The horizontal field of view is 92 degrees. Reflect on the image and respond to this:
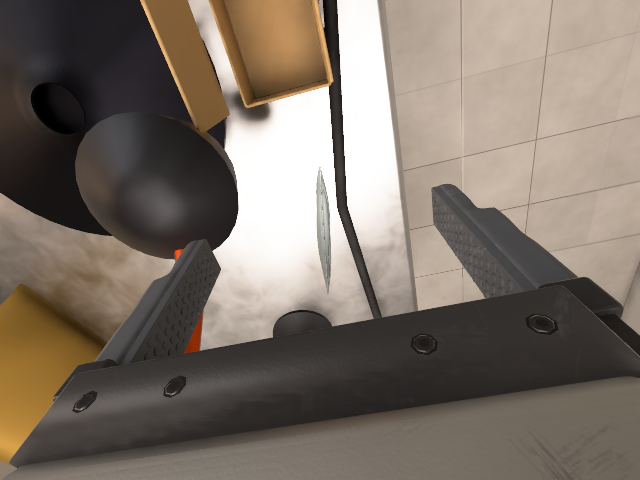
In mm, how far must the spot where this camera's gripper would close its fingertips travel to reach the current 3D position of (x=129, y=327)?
87

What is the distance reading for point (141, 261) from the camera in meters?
0.520

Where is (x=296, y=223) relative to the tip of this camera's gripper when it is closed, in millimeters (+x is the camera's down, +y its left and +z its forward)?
(-22, 37, 334)

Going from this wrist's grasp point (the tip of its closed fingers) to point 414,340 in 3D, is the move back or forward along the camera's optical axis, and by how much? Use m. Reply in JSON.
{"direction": "back", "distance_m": 0.095}

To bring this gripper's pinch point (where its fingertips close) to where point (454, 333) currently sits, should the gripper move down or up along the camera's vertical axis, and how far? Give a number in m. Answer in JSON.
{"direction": "down", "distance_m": 0.022}

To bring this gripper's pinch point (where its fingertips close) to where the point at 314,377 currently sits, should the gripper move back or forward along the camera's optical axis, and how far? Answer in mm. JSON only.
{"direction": "back", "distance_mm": 96}

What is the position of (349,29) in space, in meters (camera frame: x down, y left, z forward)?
(-0.245, -0.034, 0.357)

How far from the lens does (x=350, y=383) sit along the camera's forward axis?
5.4cm

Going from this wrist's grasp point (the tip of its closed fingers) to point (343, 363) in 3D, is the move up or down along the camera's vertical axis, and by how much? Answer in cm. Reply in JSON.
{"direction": "down", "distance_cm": 2.8}

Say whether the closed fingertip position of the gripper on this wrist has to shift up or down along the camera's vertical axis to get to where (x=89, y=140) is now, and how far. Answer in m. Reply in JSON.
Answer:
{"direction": "up", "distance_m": 0.064}

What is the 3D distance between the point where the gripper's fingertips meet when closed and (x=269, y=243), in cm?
36.2

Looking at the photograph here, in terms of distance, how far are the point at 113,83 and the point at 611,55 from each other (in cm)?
157.5

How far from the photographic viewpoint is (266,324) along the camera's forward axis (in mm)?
601

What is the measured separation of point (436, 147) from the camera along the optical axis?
1272 millimetres

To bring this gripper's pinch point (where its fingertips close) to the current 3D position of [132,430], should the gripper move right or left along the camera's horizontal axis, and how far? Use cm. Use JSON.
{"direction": "left", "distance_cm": 3.4}

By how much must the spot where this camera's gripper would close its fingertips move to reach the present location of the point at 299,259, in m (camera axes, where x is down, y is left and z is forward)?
(0.038, 0.034, 0.370)

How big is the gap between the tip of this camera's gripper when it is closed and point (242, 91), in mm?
256

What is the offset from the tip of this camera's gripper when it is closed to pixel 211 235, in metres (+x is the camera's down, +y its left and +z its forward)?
(0.001, 0.086, 0.092)

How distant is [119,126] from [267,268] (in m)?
0.352
